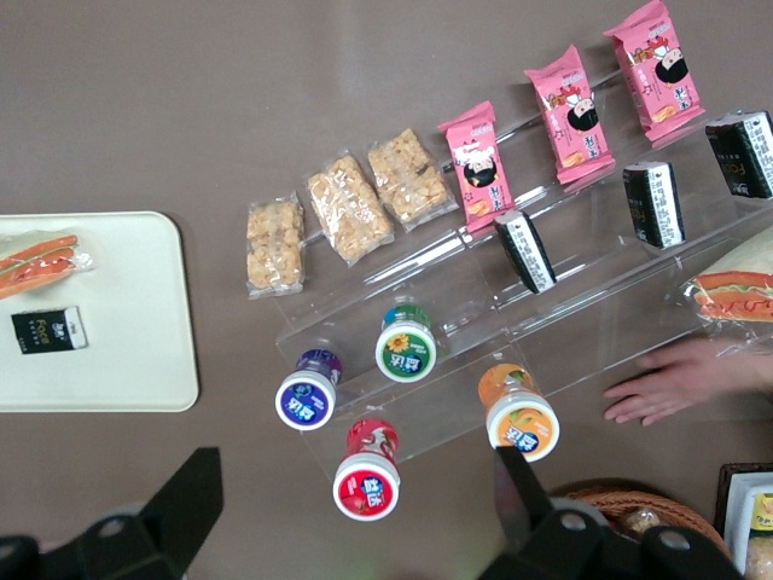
To separate the orange bottle seen at (522,418) from the blue-lidded bottle seen at (308,392) by inserting the gripper between them, on which side of the blue-lidded bottle seen at (308,392) does it enter in the image, right or left?
A) left B) right
=> B
If I put my fingers on the right side of the orange bottle seen at (522,418), from the camera's view, are they between the orange bottle seen at (522,418) and the red-lidded bottle seen at (365,485)?
A) yes B) no
=> B
